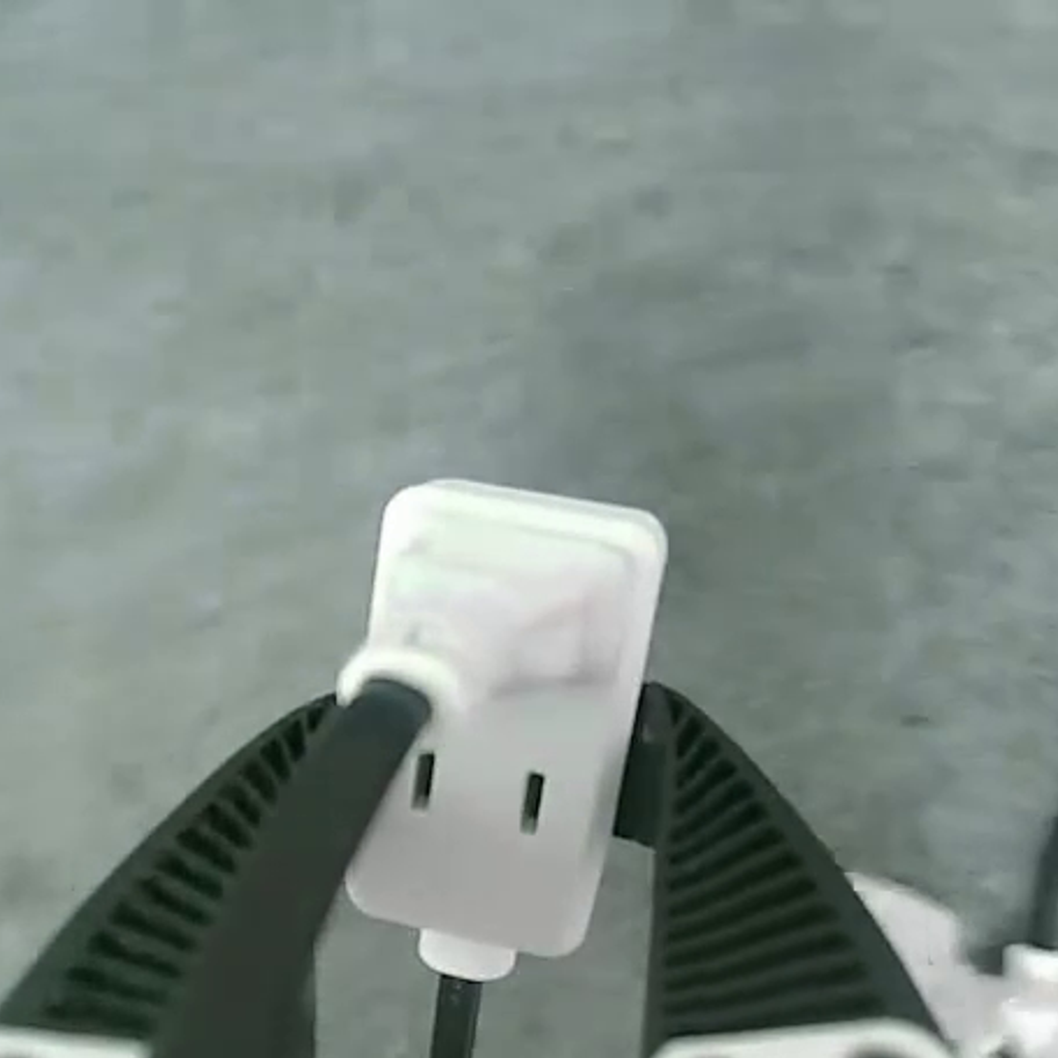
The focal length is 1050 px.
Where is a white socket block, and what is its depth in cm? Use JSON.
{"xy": [516, 609], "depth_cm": 11.8}
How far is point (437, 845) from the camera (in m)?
0.124
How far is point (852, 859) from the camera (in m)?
0.210
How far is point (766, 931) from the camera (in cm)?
9.0
